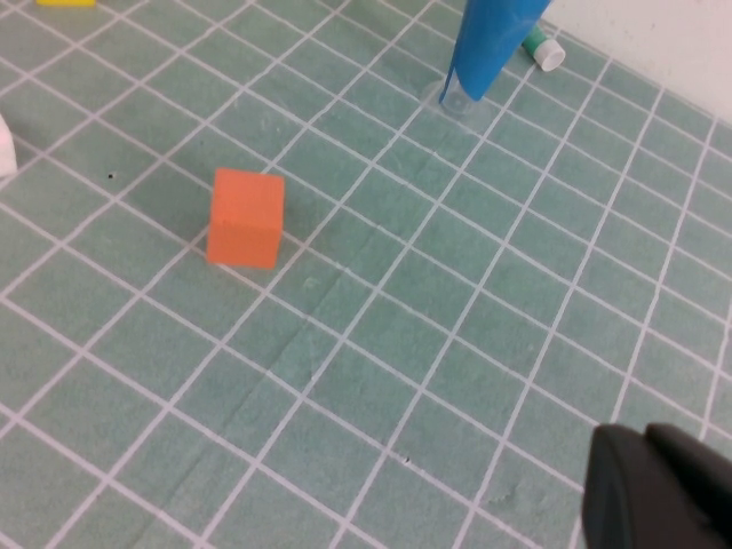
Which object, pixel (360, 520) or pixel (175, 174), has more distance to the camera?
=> pixel (175, 174)
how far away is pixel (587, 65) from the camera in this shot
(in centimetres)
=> 56.6cm
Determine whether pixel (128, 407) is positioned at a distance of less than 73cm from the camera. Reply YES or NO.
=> YES
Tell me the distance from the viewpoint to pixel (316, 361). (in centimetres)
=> 35.3cm
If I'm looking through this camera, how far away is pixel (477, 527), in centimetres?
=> 32.8cm
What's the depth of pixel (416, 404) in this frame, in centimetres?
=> 35.5cm
